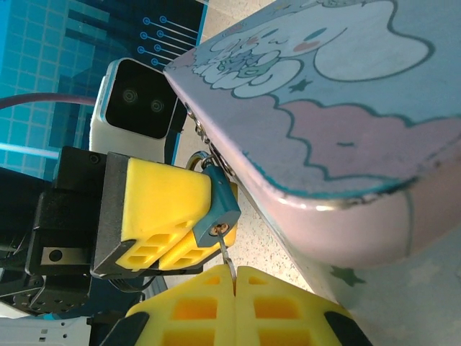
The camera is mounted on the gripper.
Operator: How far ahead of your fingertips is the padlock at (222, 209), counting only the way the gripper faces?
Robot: About 0.9 inches, forward only.
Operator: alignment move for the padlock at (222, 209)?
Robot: It needs 0.2 inches left and 0.5 inches up.
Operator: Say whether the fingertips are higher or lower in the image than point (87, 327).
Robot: The fingertips are higher in the image.
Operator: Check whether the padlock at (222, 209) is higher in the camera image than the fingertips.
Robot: Yes.
